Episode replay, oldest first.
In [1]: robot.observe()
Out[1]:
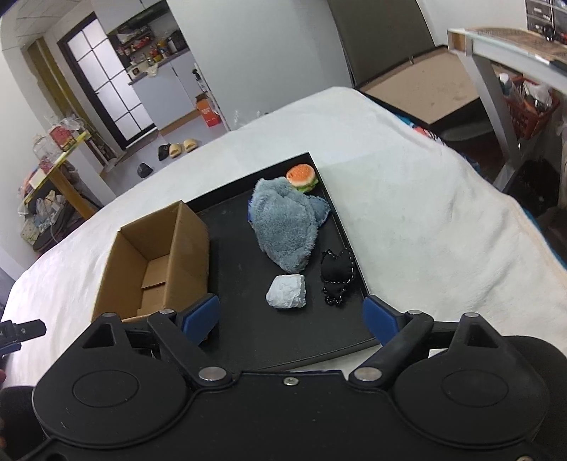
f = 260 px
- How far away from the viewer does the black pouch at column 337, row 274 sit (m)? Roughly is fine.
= 0.31
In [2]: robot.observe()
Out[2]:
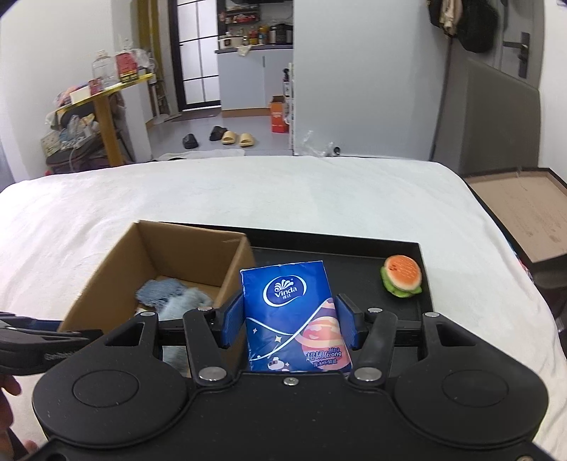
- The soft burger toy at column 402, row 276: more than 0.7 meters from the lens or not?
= No
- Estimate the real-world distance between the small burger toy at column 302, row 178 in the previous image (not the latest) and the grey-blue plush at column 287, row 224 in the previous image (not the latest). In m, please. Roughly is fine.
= 0.12
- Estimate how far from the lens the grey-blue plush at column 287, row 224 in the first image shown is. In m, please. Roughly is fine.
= 0.34
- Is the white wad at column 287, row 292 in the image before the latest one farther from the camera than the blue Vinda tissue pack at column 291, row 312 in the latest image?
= Yes
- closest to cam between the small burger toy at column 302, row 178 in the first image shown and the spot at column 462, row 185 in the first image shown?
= spot at column 462, row 185 in the first image shown
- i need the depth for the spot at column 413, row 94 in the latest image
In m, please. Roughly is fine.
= 1.28
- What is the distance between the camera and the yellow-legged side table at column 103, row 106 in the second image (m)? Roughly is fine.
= 0.87
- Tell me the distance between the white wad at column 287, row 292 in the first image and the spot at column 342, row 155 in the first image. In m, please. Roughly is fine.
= 0.30
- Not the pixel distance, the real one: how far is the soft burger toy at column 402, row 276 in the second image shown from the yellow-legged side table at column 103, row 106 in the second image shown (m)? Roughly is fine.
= 1.30
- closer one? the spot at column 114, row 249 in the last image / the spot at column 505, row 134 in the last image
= spot at column 114, row 249 in the last image
